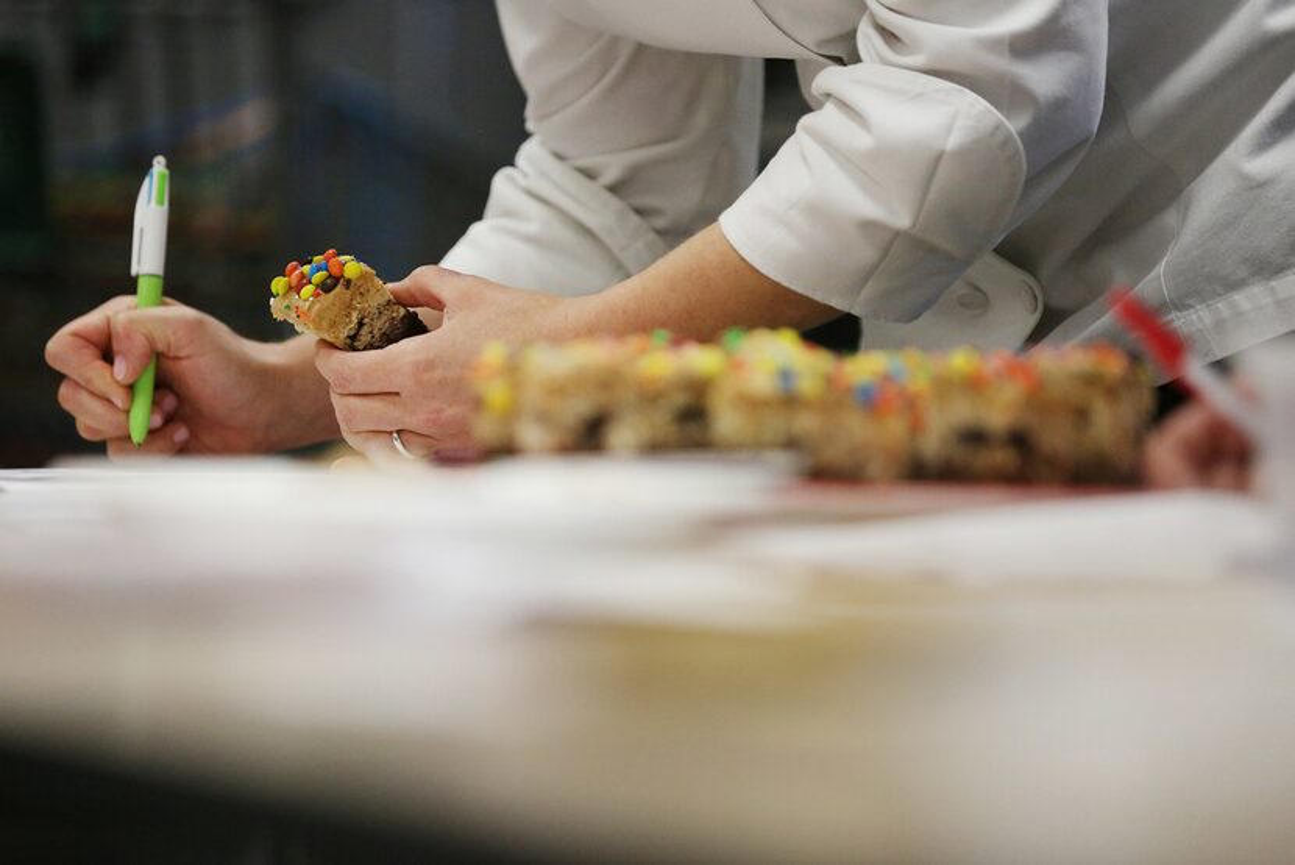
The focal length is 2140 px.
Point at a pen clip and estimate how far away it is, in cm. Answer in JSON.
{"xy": [139, 224], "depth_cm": 103.2}
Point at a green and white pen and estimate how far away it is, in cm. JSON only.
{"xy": [149, 278], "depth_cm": 104.8}
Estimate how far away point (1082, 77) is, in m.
0.896
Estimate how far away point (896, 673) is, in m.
0.554
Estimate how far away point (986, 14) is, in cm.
87.8
